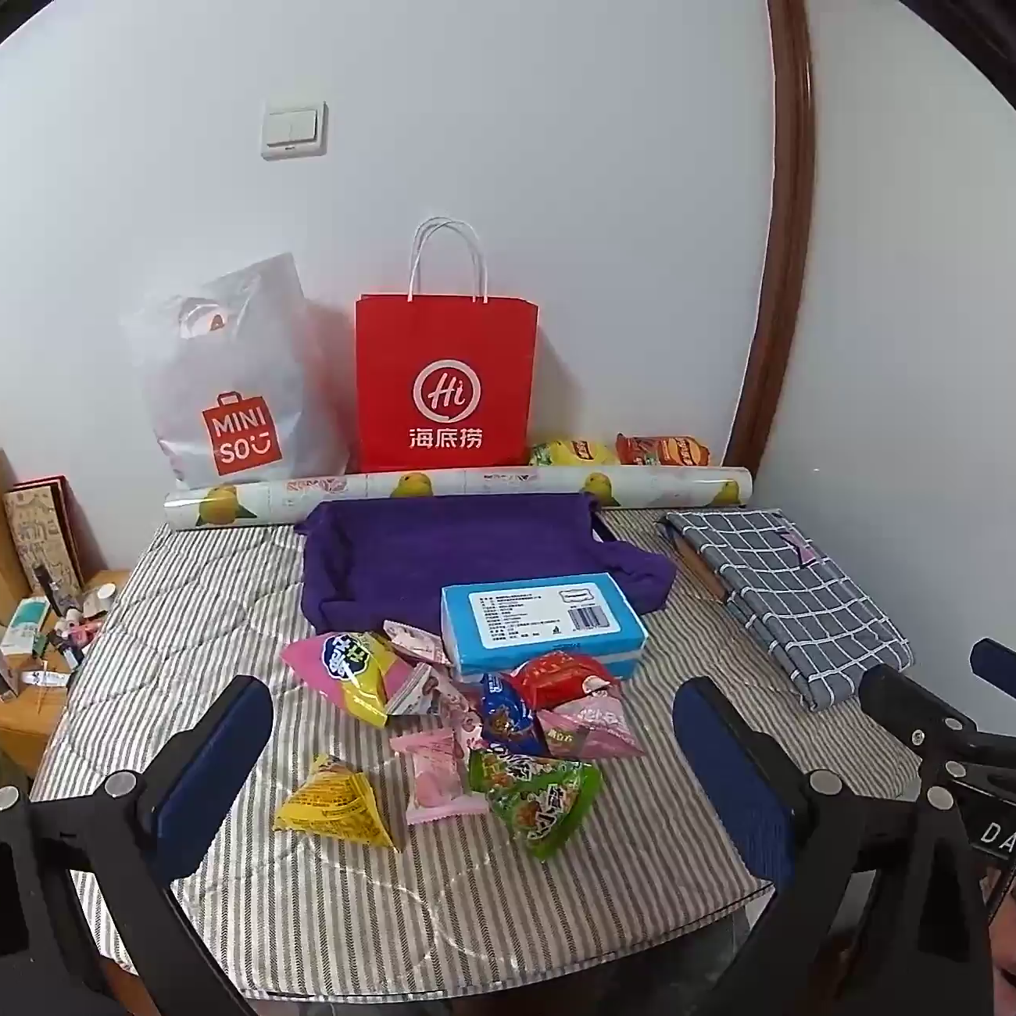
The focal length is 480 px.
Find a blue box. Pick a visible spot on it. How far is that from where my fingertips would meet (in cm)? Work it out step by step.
Where the fingertips would meet: pixel (472, 668), depth ~ 13.1 cm
Blue box: pixel (497, 626), depth ~ 36.9 cm
Forward = object depth - fingertip depth = 36.9 - 13.1 = 23.8 cm
Right of the fingertips ~ 1.9 cm
Down from the fingertips ~ 3.0 cm
Distance = sqrt(forward**2 + right**2 + down**2) = sqrt(23.8**2 + 1.9**2 + 3.0**2) = 24.1 cm
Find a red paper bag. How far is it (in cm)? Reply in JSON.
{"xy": [445, 368], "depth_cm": 57.1}
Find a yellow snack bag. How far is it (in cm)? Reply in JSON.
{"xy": [336, 802], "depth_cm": 24.2}
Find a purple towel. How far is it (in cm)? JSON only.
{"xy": [380, 562], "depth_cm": 52.6}
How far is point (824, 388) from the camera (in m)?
0.62
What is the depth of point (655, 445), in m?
0.76
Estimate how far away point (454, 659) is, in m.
0.36
